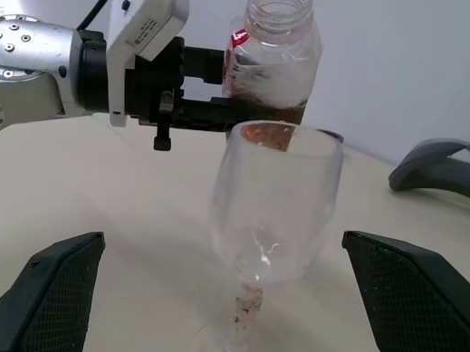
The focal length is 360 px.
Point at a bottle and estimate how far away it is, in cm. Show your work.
Pixel: (272, 56)
Opposite edges: (230, 40), (318, 62)
Size in pixels = √((318 − 230)² + (62 − 40)²) = 91 px
Physical size ≈ 5.4 cm
Depth = focal length × physical size / size in pixels = 360 × 5.4 / 91 = 21.4 cm
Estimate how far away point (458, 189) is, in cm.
50.1
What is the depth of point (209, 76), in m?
0.252
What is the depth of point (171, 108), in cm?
22.9
